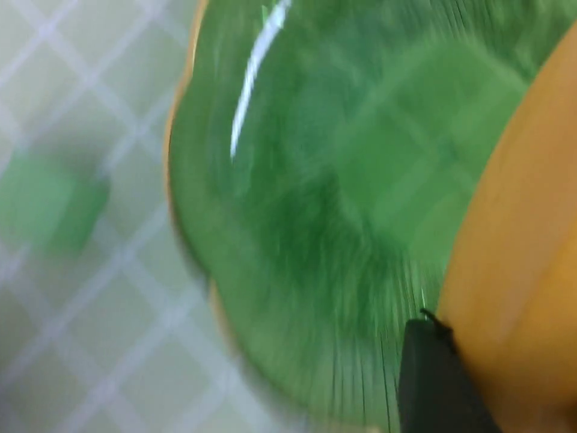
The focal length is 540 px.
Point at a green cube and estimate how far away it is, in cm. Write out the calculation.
Position in the image: (46, 203)
Endpoints: (31, 245), (61, 166)
Size in the image = sqrt((61 - 31)**2 + (245 - 166)**2) = 85 px
Physical size ~ 3.9 cm
Depth = focal length * physical size / size in the image = 540 * 3.9 / 85 = 24.8 cm
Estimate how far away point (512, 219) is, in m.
0.084
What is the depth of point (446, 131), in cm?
26.2
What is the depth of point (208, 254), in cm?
23.2
